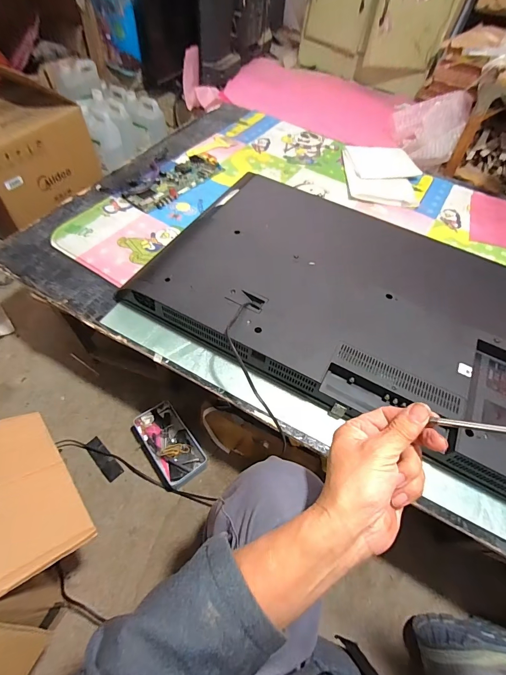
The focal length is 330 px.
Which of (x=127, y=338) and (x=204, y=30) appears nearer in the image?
(x=127, y=338)

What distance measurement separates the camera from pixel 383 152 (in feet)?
3.336

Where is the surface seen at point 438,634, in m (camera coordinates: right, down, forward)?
(0.317, 0.508, 0.561)

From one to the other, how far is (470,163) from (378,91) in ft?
2.486

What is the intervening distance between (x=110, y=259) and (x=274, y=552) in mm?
651

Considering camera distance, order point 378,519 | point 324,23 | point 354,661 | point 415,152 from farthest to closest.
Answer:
point 324,23 → point 415,152 → point 354,661 → point 378,519

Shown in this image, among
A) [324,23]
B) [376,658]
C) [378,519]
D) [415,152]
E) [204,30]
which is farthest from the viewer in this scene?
[324,23]

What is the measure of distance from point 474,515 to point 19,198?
129.4 centimetres

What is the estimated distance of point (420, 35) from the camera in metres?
1.300

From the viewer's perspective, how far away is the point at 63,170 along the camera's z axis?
1023 millimetres

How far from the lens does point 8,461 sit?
0.489 m

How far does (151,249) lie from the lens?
741 mm

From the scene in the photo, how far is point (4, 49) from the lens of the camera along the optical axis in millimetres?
1290

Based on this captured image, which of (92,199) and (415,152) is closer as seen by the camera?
(92,199)

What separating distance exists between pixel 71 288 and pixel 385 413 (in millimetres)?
642

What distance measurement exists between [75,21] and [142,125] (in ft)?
1.414

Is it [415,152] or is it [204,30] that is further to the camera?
[204,30]

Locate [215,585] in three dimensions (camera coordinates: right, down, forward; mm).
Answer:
(-31, 202, 268)

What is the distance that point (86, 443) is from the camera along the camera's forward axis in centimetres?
76.7

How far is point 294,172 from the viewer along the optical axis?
95.7 centimetres

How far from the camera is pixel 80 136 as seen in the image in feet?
3.356

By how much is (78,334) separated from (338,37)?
66.62 inches

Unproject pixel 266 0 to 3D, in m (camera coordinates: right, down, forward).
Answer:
(0.054, -1.390, 1.356)
